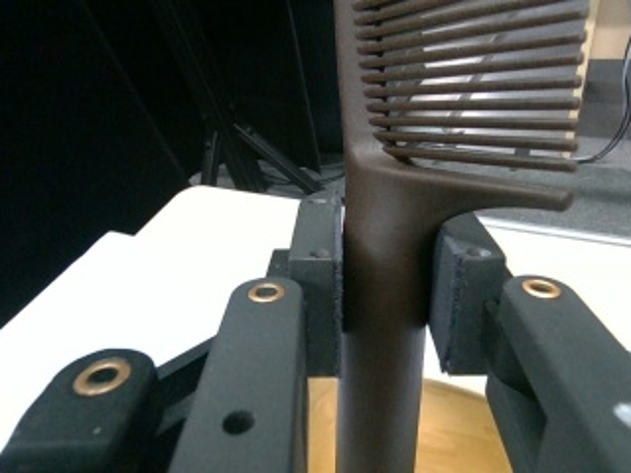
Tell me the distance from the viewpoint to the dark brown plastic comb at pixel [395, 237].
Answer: 8.9 centimeters
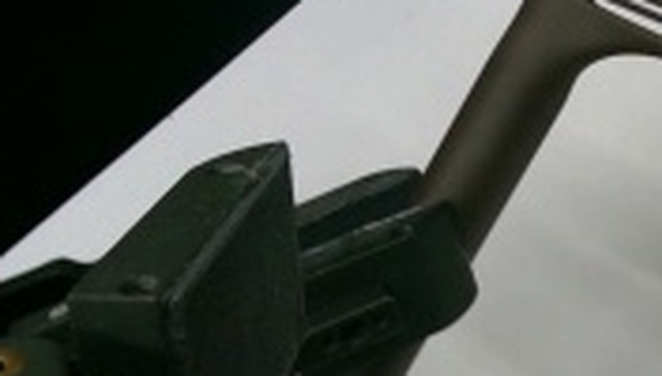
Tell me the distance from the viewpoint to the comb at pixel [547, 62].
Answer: 15.7 centimeters
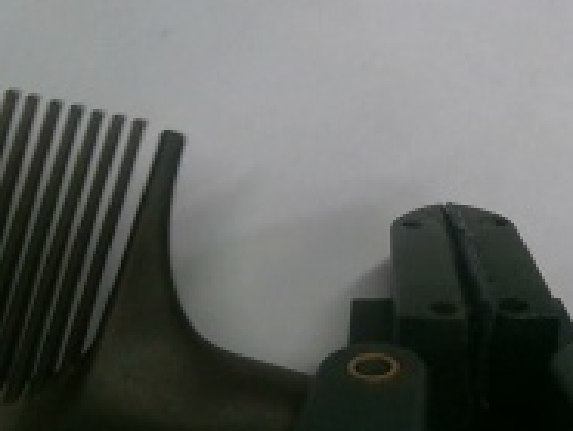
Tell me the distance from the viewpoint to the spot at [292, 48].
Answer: 11.6 centimeters
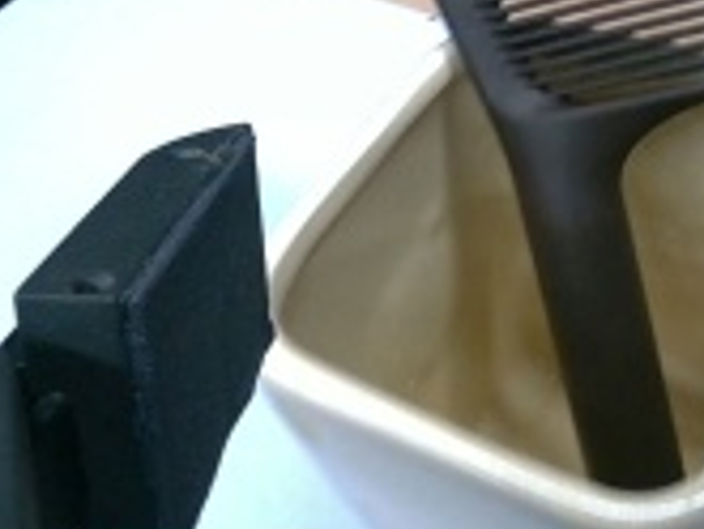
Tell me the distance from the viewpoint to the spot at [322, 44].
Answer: 37.1 centimeters
